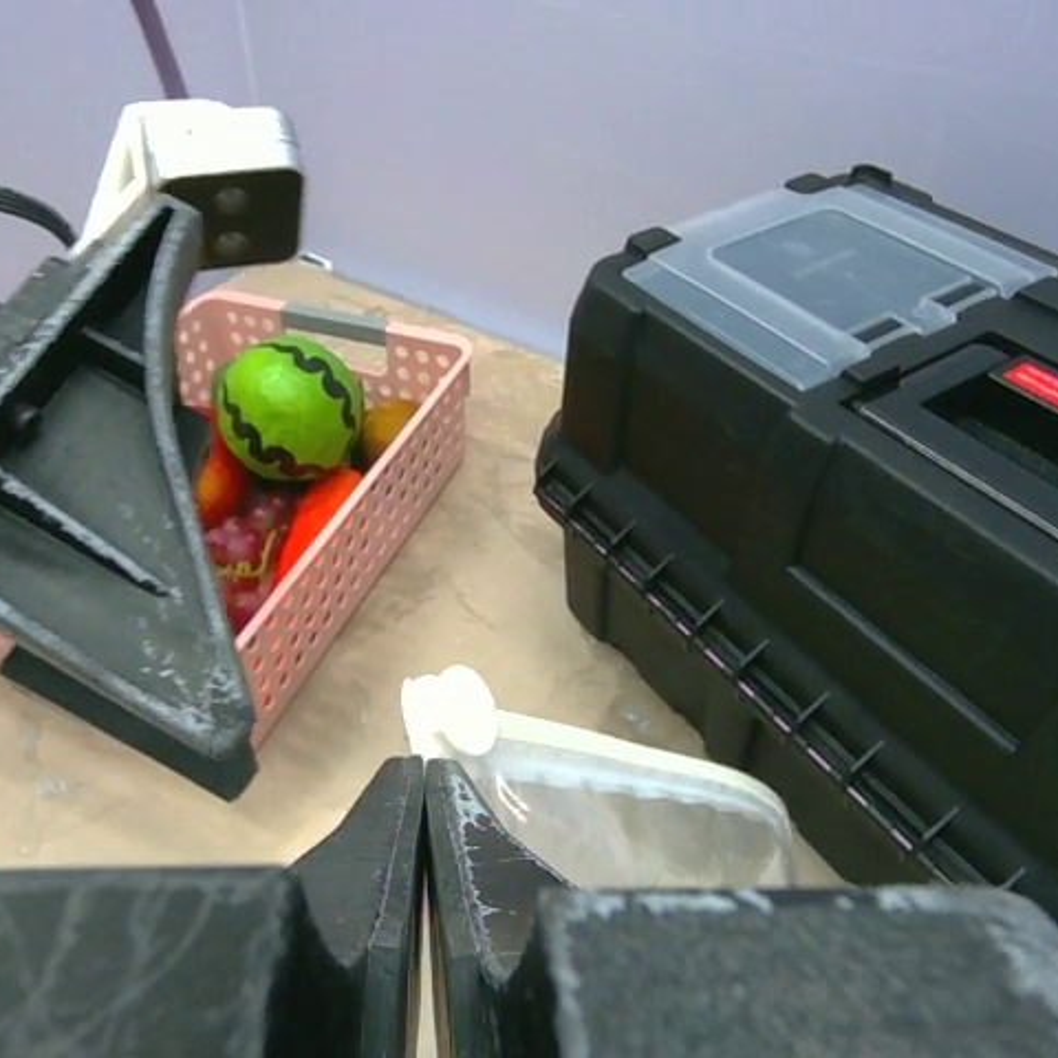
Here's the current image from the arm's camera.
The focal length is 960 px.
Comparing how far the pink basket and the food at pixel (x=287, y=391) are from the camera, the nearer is the food.
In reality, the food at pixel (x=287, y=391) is 0.083 meters wide.
